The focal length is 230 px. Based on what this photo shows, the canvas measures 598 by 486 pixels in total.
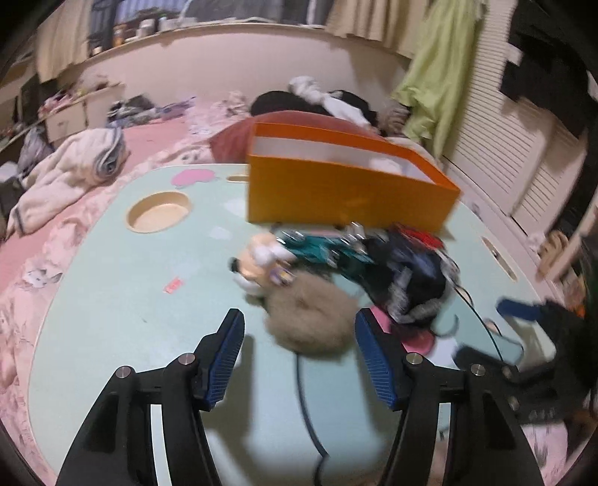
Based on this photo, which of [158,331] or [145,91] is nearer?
[158,331]

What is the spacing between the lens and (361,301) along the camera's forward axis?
0.17 m

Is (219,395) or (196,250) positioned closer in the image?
(219,395)

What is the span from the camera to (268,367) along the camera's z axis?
0.12 meters

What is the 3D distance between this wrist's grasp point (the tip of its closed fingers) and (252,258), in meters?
0.04

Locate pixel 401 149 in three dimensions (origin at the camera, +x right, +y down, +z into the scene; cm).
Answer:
(16.0, -16.0, 30.9)

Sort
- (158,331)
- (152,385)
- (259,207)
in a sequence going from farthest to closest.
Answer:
(259,207) → (158,331) → (152,385)

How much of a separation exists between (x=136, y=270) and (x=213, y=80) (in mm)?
1450

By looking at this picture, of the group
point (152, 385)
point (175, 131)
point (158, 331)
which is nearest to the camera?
point (152, 385)

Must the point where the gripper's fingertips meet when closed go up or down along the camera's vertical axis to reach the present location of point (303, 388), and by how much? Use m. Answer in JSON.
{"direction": "down", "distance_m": 0.044}

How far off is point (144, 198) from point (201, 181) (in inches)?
3.09

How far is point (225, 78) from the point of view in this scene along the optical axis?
1.06 metres

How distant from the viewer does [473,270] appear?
222 millimetres

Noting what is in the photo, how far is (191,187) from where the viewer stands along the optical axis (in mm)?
257

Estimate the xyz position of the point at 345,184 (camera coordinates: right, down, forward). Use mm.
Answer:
(43, -62, 201)

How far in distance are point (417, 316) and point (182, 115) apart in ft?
4.85

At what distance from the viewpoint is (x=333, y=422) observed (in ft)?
0.34

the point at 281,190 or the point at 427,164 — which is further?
the point at 427,164

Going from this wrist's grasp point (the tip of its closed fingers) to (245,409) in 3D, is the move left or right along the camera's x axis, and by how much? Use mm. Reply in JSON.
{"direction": "left", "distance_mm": 29}

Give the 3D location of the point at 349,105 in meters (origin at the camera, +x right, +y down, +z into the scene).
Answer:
(0.261, -0.762, 1.000)

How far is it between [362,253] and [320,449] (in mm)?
138

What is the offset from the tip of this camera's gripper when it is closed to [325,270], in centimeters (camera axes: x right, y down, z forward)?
(2.2, -2.0, 5.4)

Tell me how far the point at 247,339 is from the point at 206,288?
0.167 ft

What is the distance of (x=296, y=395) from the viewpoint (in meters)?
0.11

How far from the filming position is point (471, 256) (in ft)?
0.80

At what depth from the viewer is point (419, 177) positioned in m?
0.30

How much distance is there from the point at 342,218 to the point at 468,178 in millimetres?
984
